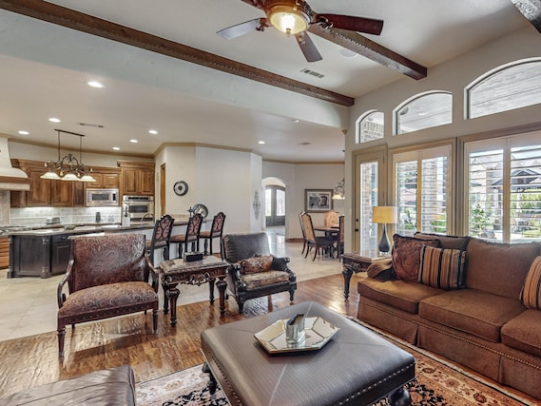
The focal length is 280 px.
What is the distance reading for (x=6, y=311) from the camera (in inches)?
144

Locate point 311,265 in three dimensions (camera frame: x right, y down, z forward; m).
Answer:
(0.91, 1.39, 6.23)

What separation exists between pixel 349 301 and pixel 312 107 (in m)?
3.35

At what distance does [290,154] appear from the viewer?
889cm

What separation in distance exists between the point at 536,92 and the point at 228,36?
3.62 meters

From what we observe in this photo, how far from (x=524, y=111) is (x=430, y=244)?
198cm

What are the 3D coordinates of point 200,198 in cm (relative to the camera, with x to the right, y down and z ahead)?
(-181, -12, 732)

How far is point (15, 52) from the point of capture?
2.91 m

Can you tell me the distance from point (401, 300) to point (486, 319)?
0.71 meters

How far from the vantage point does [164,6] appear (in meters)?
2.87

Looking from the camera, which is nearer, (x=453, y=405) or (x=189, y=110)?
(x=453, y=405)

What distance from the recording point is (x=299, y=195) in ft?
34.4

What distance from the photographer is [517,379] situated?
200cm

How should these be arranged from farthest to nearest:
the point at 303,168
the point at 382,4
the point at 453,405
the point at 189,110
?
the point at 303,168, the point at 189,110, the point at 382,4, the point at 453,405

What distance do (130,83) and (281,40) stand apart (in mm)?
1926

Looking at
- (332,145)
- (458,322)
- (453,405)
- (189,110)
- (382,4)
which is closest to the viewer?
(453,405)

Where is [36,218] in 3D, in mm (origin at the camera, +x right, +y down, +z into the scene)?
(-5994, 389, 7378)

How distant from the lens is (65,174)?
6.46m

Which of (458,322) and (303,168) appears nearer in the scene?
(458,322)

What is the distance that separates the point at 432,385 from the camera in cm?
208

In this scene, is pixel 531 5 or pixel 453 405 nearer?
pixel 453 405

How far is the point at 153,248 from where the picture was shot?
4.79 meters

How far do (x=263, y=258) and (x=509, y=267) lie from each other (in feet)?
8.67
